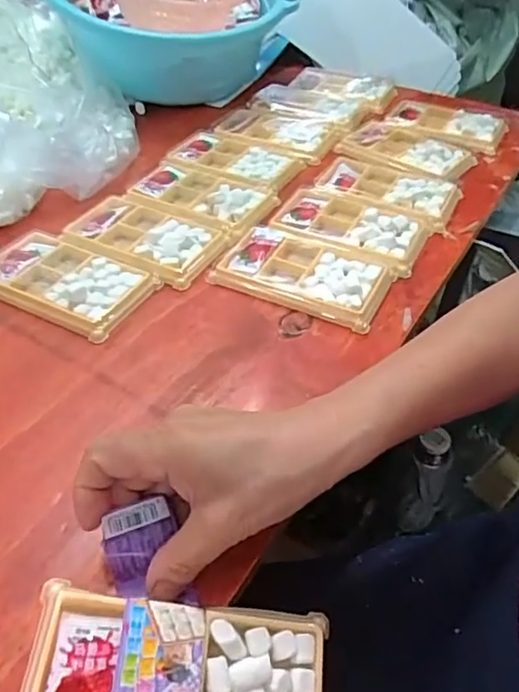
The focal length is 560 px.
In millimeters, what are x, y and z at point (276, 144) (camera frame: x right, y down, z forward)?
(19, -222, 607)

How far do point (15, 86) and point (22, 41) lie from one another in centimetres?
12.3

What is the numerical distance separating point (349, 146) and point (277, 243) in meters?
0.204

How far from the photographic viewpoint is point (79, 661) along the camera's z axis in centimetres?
24.6

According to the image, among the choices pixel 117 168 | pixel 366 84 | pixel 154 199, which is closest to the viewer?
pixel 154 199

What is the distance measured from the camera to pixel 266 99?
674 mm

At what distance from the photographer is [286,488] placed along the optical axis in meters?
0.266

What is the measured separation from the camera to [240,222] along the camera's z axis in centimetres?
49.6

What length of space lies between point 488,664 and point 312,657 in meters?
0.124

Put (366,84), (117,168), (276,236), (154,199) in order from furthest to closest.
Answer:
(366,84) → (117,168) → (154,199) → (276,236)

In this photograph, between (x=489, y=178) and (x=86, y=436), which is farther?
(x=489, y=178)

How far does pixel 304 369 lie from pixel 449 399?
0.115 meters

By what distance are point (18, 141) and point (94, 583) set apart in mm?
387

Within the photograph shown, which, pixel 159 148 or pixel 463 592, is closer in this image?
pixel 463 592

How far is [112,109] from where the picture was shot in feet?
2.107

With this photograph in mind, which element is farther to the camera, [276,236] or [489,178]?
[489,178]

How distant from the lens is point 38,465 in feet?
1.112

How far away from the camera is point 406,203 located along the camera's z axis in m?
0.518

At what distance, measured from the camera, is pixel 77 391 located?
379mm

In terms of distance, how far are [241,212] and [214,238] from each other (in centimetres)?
4.4

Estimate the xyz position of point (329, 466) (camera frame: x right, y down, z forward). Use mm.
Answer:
(34, 58, 273)

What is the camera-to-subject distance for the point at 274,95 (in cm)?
67.9

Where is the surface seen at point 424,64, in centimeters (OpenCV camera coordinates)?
(28.0, -47.8, 92.9)
